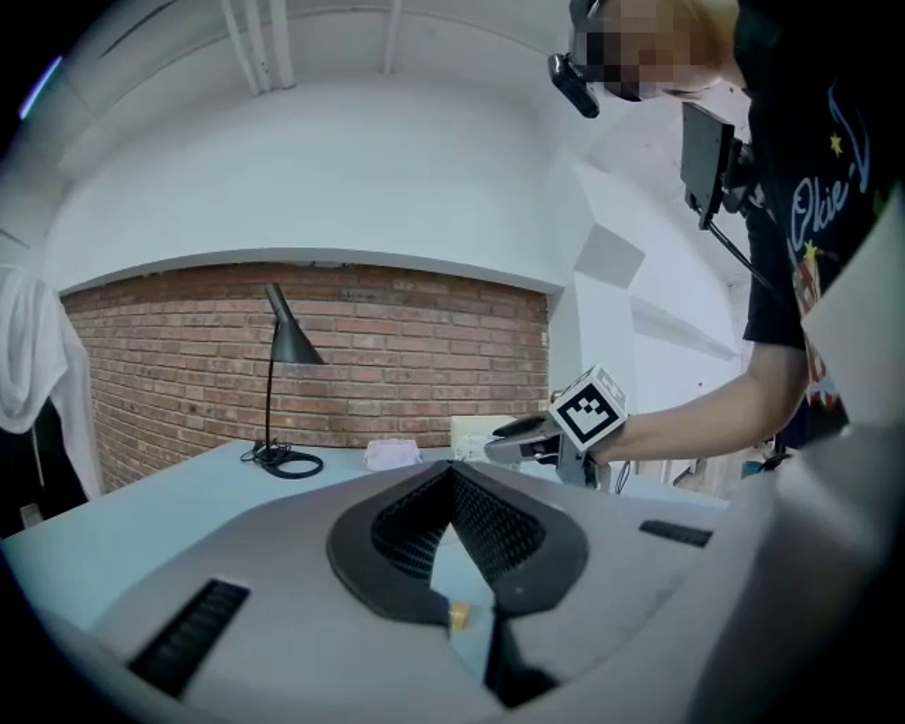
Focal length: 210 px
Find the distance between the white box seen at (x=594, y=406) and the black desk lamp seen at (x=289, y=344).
about 61.6 cm
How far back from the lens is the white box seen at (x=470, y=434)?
about 57.4 cm
